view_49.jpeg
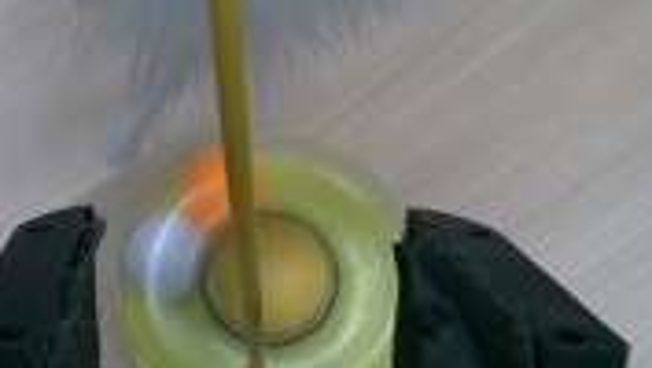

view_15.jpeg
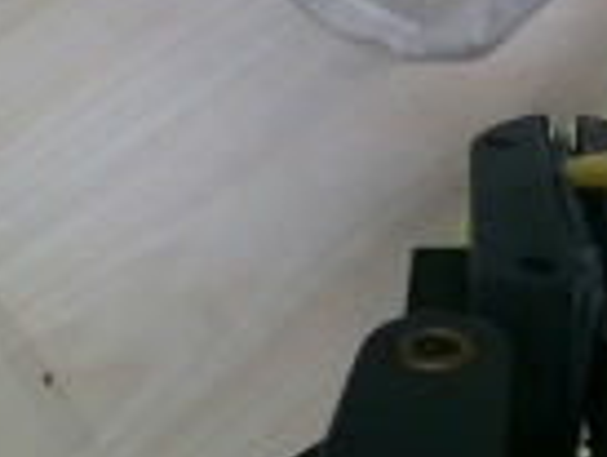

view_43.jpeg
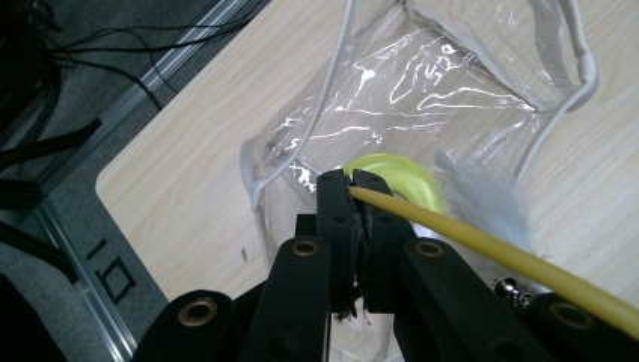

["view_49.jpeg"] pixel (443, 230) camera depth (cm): 10.3
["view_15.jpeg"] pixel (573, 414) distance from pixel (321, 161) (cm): 20.4
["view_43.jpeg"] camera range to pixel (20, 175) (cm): 125.1
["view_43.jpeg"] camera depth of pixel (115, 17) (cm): 125.2
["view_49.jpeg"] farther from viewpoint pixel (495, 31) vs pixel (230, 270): pixel (495, 31)
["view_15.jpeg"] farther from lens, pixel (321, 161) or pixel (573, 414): pixel (321, 161)
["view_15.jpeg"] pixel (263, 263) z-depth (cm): 28.8
